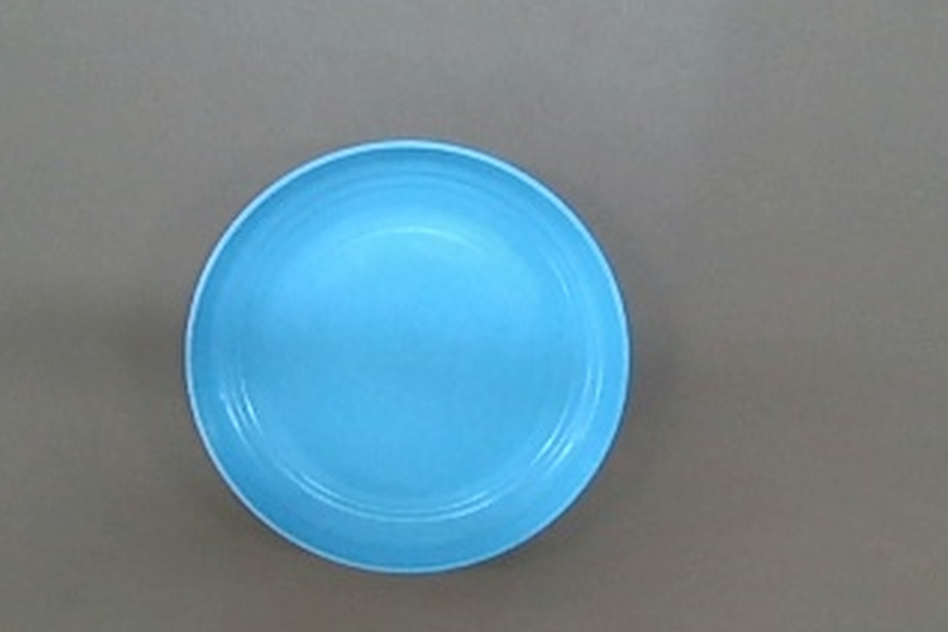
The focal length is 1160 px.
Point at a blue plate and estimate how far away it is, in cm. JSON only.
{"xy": [409, 344], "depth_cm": 53.4}
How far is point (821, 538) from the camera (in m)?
0.568
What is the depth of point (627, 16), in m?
0.512
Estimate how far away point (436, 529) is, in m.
0.541
